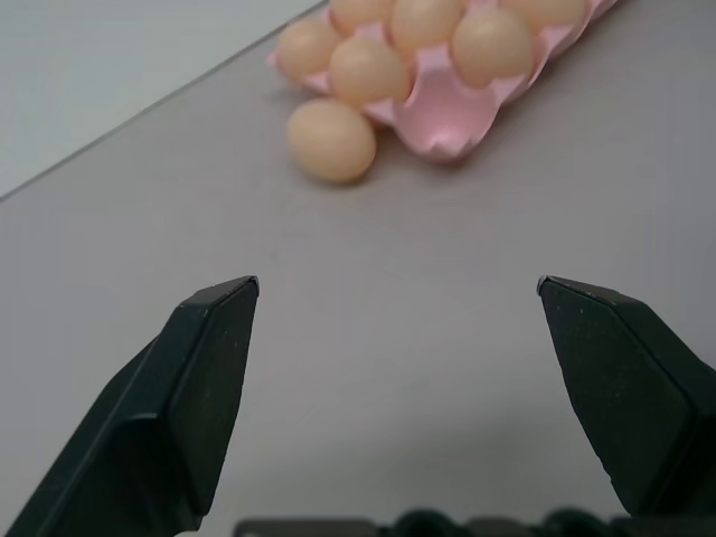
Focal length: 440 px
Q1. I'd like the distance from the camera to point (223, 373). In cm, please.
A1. Point (223, 373) sits about 7.6 cm away.

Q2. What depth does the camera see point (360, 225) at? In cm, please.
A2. That's 21.6 cm.

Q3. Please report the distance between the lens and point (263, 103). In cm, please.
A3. Approximately 28.1 cm.

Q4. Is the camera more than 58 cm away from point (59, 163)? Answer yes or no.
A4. No.

